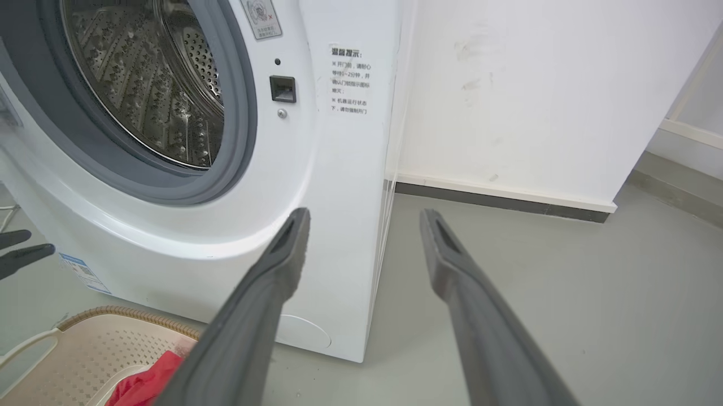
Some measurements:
> Please tell me the depth of the white wall located at x=536, y=84 as seen from the camera. (in inches) Leave out the unit.
27.6
> Please tell me the depth of point x=370, y=384 as seen from the camera. (in inches) Leave out the unit.
19.2
> Please tell me the depth of point x=104, y=329 as seen from the camera. (in inches) Leave out the unit.
16.8
